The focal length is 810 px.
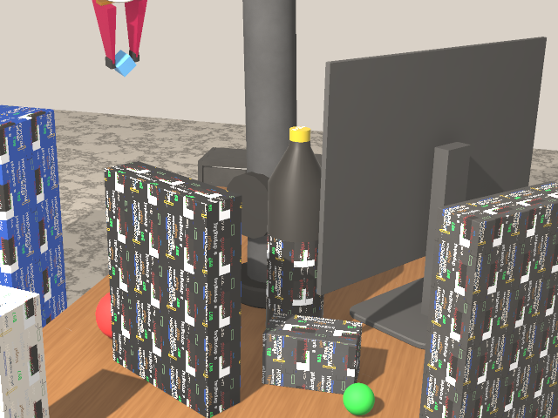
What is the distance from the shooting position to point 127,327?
3.584 feet

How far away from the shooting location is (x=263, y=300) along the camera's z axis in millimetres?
1299

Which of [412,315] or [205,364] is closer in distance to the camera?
[205,364]

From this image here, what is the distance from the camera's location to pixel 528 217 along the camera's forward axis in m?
0.88

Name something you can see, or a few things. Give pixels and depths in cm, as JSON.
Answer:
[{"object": "ball", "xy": [358, 399], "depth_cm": 100.0}, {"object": "bottle", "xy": [294, 231], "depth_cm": 115.5}, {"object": "box", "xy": [311, 353], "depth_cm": 105.7}]

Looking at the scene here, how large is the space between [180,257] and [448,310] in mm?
319

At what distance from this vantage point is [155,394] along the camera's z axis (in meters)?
1.06

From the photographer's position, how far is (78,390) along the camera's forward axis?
1.06 meters

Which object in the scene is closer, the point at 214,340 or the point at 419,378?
the point at 214,340

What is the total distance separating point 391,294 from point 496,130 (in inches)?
12.50

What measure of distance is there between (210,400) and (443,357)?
0.956 feet

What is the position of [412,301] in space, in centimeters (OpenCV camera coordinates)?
(21.8, 15.1, 132.2)

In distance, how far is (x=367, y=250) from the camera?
115.0 centimetres

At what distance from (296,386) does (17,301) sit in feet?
1.30

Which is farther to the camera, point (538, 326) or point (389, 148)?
point (389, 148)

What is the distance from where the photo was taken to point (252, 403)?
1041mm

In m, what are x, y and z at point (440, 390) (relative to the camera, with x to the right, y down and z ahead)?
(0.184, 0.206, 0.922)

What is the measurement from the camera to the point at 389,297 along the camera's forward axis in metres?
1.34
